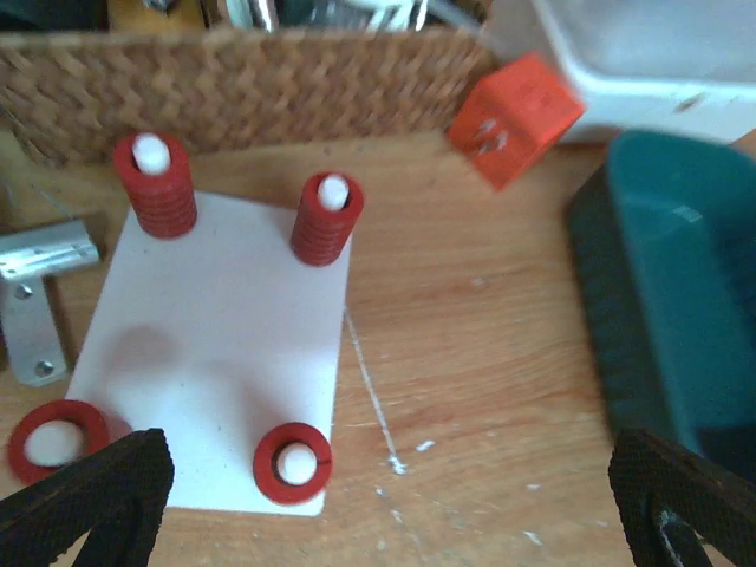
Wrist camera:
Report the horizontal and vertical correction that brings the gripper in line with the orange plug cube located at (517, 109). I need it in inches. A rough figure will do. 3 to the right and 2 up
Based on this wrist cam shot, is the white peg board located at (214, 337) left of where the TCP is now? Return a boolean. true
The teal bin located at (663, 221): still ahead of the fingertips after they advance 30 inches in the direction they face? Return a boolean. false
